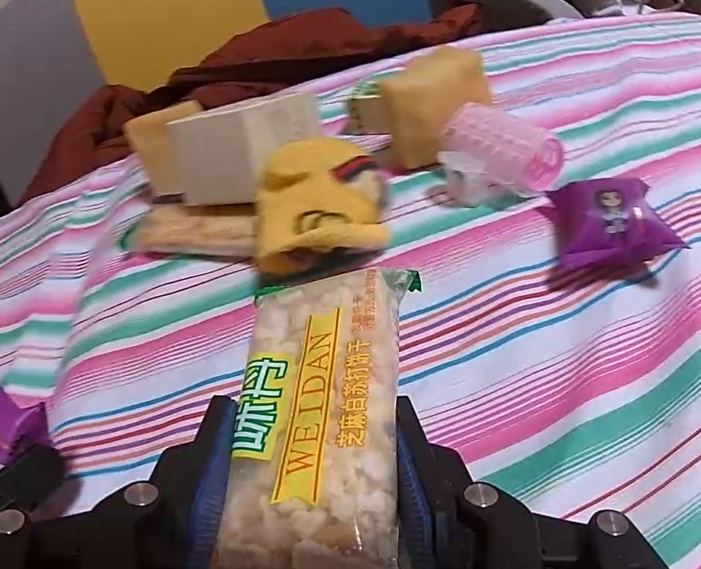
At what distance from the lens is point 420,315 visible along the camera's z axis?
0.606 feet

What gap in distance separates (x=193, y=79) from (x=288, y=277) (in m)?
0.457

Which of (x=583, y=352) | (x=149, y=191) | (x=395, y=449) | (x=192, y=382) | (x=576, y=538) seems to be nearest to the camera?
(x=576, y=538)

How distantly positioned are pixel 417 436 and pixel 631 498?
0.077m

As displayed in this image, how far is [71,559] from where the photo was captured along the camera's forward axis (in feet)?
0.194

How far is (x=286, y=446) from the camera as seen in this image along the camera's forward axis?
0.340 feet

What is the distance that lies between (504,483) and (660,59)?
433 millimetres

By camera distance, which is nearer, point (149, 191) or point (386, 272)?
point (386, 272)

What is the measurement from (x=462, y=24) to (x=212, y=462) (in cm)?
66.6

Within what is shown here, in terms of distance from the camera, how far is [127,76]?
0.819m

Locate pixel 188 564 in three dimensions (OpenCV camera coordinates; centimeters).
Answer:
(-2.8, 5.1, 6.7)

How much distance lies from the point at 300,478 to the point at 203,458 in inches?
0.89

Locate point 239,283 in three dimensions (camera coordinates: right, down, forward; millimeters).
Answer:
(-56, -1, 226)

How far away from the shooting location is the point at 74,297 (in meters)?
0.271

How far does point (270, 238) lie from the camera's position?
196 mm

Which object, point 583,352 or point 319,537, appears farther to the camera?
point 583,352

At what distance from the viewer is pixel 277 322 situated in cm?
13.6

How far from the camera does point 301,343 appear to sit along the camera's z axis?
0.417 ft

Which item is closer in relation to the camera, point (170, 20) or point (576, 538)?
point (576, 538)

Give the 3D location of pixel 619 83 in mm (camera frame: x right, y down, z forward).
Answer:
(229, -166, 303)

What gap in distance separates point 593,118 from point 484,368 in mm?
223

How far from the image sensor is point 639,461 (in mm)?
115

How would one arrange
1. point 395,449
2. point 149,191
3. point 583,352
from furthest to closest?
point 149,191 > point 583,352 > point 395,449
